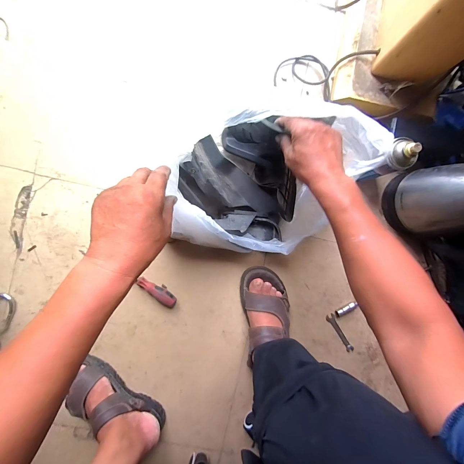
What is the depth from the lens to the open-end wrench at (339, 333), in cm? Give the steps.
Edge pixels: (329, 315), (350, 352)
Real size across the line of sight ~ 11.2 cm
Size in the image = sqrt((350 - 329)**2 + (352 - 315)**2) = 43 px
Focal length ~ 240 px
Depth = focal length * real size / size in the image = 240 * 11.2 / 43 = 62.5 cm
